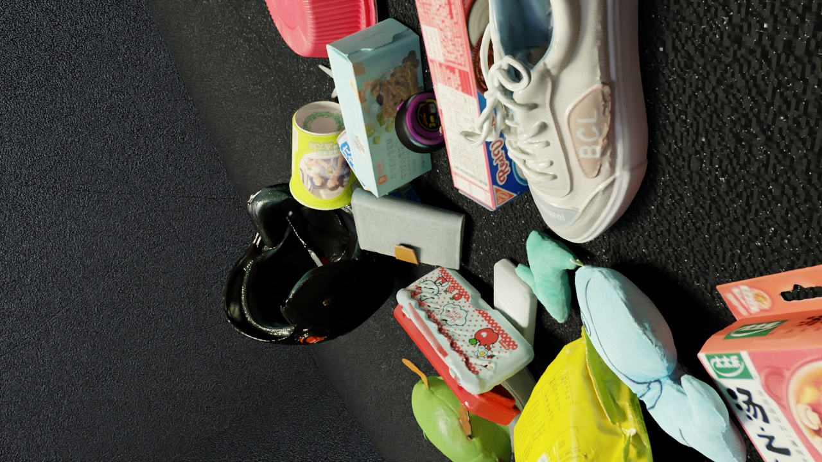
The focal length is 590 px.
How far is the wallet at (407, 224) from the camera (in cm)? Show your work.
Opposite edges: (352, 215), (461, 243)
Real size ≈ 13.2 cm
Apparent size = √((461 - 352)² + (243 - 215)²) = 113 px
Depth = focal length · real size / apparent size = 590 · 13.2 / 113 = 68.9 cm
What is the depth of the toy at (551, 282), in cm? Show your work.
Opposite edges: (534, 230), (562, 322)
Real size ≈ 8.7 cm
Apparent size = √((562 - 534)² + (322 - 230)²) = 96 px
Depth = focal length · real size / apparent size = 590 · 8.7 / 96 = 53.5 cm
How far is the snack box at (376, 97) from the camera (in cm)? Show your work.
Opposite edges: (368, 26), (403, 186)
Real size ≈ 16.8 cm
Apparent size = √((403 - 368)² + (186 - 26)²) = 164 px
Depth = focal length · real size / apparent size = 590 · 16.8 / 164 = 60.4 cm
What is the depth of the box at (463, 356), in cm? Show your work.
Opposite edges: (414, 282), (519, 415)
Real size ≈ 19.0 cm
Apparent size = √((519 - 414)² + (415 - 282)²) = 169 px
Depth = focal length · real size / apparent size = 590 · 19.0 / 169 = 66.3 cm
